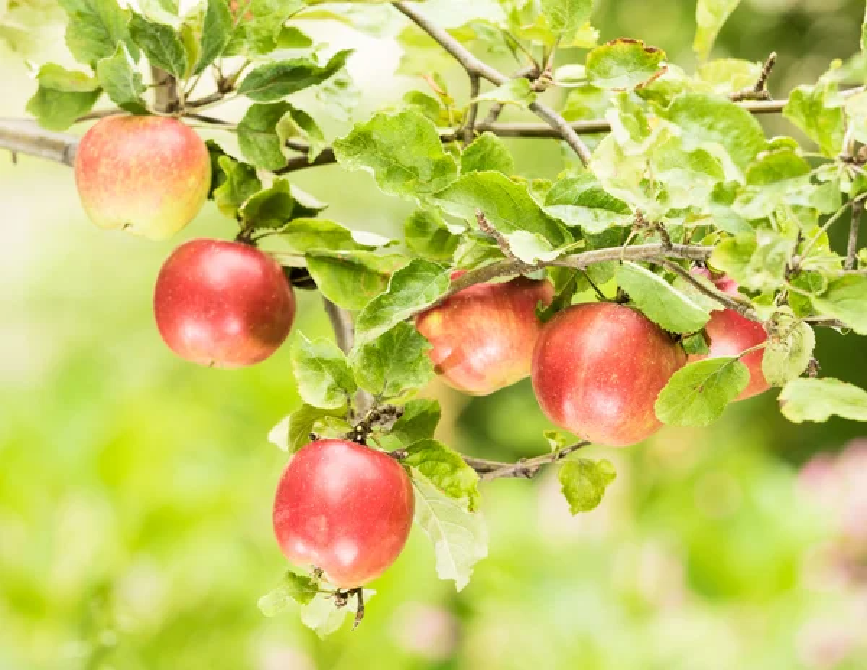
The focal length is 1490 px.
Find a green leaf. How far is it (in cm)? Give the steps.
Location: (506, 212)
Edge pixels: (453, 184), (561, 246)
Size in pixels = √((561 − 453)² + (246 − 184)²) = 125 px
Real size ≈ 5.8 cm
Depth = focal length × real size / size in pixels = 1490 × 5.8 / 125 = 69.1 cm
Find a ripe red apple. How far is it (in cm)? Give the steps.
Location: (603, 371)
Edge pixels: (542, 328), (661, 423)
Size in pixels = √((661 − 542)² + (423 − 328)²) = 152 px
Real size ≈ 7.5 cm
Depth = focal length × real size / size in pixels = 1490 × 7.5 / 152 = 73.5 cm
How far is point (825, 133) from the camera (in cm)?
61.0
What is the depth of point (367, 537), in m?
0.731
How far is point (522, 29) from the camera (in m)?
0.824
